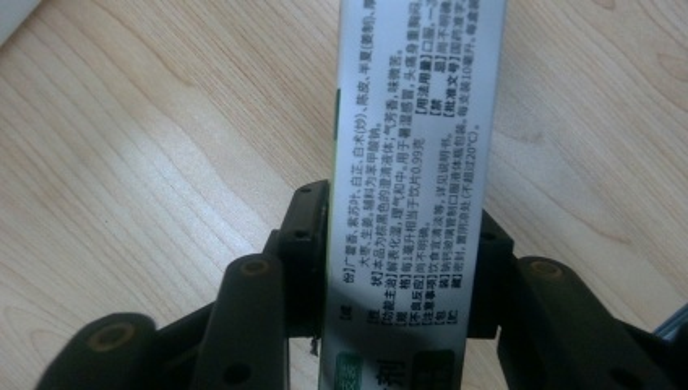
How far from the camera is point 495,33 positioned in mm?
63

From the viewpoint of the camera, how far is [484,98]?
6.5cm

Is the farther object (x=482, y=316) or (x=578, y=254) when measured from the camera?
(x=578, y=254)

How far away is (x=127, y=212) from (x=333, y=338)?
0.126 meters

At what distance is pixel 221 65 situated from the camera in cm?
14.7

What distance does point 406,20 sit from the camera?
0.063 meters

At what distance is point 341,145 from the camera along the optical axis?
6.6 cm

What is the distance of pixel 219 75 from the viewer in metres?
0.147

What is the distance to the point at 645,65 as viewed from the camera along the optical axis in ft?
0.497

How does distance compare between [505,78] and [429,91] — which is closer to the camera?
[429,91]

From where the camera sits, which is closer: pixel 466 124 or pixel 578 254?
pixel 466 124

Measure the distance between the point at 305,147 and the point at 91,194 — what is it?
9.5 cm

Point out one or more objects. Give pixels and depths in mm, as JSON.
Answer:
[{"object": "printed carton", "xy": [414, 163], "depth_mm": 67}]

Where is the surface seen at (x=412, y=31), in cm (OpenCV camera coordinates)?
(1.2, -2.9, 6.3)

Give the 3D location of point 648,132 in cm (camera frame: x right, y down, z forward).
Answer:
(13.5, -2.8, 15.5)

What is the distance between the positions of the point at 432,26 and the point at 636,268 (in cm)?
17.1

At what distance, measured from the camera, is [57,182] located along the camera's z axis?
15.1cm

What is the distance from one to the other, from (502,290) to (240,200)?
113mm
